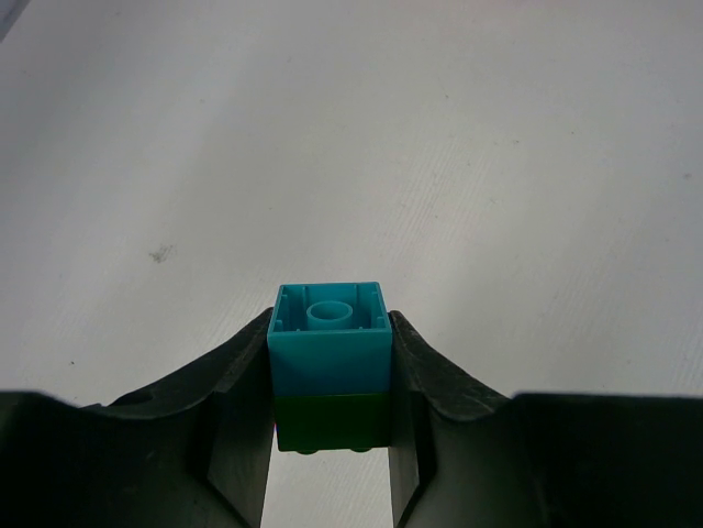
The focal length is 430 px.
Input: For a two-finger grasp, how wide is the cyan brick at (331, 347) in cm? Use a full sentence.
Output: The width across the cyan brick at (331, 347) works out to 3 centimeters.
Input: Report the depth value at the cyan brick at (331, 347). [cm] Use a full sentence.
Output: The distance from the camera to the cyan brick at (331, 347) is 11 centimeters.
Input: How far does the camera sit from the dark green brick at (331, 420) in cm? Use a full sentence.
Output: In this image, the depth of the dark green brick at (331, 420) is roughly 12 centimeters.
